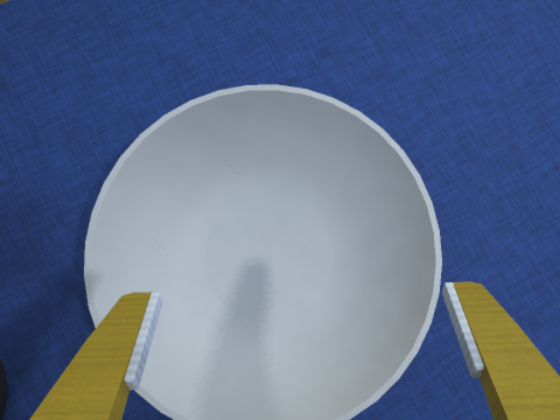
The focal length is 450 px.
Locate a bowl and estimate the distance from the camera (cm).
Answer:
[268, 256], 25.2 cm

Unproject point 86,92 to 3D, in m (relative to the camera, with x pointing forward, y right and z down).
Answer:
(0.273, -0.114, -0.069)

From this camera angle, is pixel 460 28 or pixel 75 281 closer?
pixel 75 281

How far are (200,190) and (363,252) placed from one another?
0.319 ft

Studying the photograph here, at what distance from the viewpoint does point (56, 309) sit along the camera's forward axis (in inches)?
10.00

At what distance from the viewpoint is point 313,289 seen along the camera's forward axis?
249mm

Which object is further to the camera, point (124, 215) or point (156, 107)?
point (156, 107)

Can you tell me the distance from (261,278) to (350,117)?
3.93 inches

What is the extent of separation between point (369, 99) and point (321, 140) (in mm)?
51

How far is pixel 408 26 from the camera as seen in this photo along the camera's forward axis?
0.908ft

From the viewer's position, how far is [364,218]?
246 mm

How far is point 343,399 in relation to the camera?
20.9cm

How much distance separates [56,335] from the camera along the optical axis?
0.252 meters

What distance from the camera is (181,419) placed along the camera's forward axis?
0.664 feet

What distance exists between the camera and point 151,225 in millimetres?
242

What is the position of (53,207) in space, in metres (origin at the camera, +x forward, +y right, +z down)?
(0.263, -0.128, -0.002)

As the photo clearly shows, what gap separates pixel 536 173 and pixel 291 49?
16.7cm

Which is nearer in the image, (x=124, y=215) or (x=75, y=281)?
(x=124, y=215)
